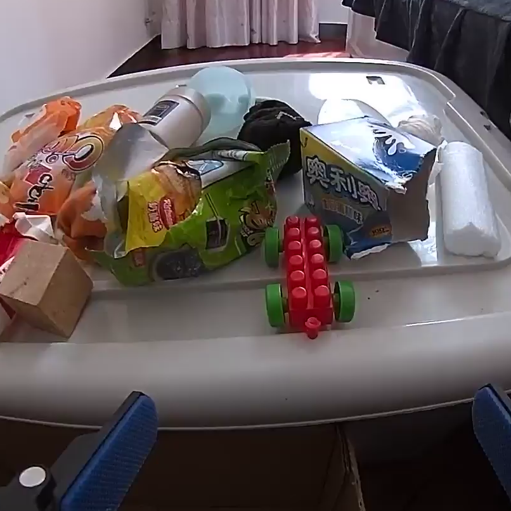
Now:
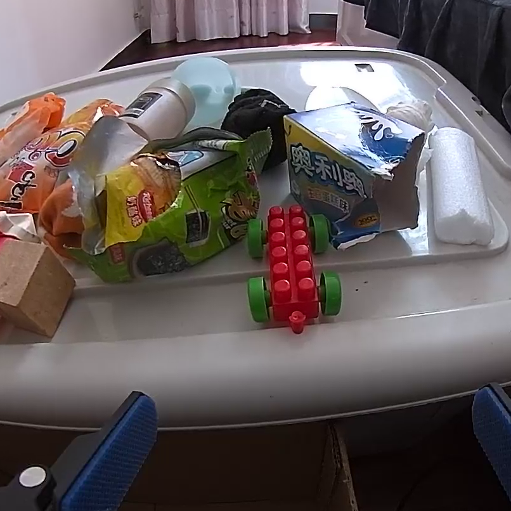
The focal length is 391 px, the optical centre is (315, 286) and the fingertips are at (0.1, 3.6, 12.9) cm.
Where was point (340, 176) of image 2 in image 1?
[355, 188]
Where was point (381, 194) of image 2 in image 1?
[394, 207]
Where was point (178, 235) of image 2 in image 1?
[198, 241]
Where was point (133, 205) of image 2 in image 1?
[154, 211]
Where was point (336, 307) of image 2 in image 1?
[350, 314]
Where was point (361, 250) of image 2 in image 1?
[373, 260]
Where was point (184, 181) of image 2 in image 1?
[204, 189]
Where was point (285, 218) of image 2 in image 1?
[301, 227]
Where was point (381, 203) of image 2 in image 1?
[393, 215]
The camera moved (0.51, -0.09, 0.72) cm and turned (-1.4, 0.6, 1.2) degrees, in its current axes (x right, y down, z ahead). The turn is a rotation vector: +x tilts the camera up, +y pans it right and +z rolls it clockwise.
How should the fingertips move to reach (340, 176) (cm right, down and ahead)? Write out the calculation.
Same point in image 1: (355, 188)
Lens distortion: small
Corrected for the turn = (355, 188) rotated by (1.4, -0.6, -1.2) degrees = (349, 177)
Parallax in x = 349 − 340 = 9 px, too small to triangulate
Depth ≈ 18.1 cm
Right of the camera = (x − centre x) × depth / focal length = (340 − 315) × 18.1 / 391 = 1.2 cm
Down from the camera = (y − centre y) × depth / focal length = (176 − 286) × 18.1 / 391 = -5.1 cm
Offset = (right, down, depth) − fingertips = (1.2, -5.1, 18.1) − (0.1, 3.6, 12.9) = (1.1, -8.7, 5.2) cm
If I closed now, would that point be between the fingertips? no
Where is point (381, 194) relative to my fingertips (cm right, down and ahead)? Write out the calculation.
Same point in image 1: (394, 207)
Lens distortion: small
Corrected for the turn = (394, 207) rotated by (1.4, -0.6, -1.2) degrees = (388, 196)
Parallax in x = 388 − 381 = 7 px, too small to triangulate
Depth ≈ 17.3 cm
Right of the camera ≈ 3.0 cm
Down from the camera ≈ -4.2 cm
Offset = (right, down, depth) − fingertips = (3.0, -4.2, 17.3) − (0.1, 3.6, 12.9) = (2.9, -7.8, 4.4) cm
If I closed now, would that point be between the fingertips? no
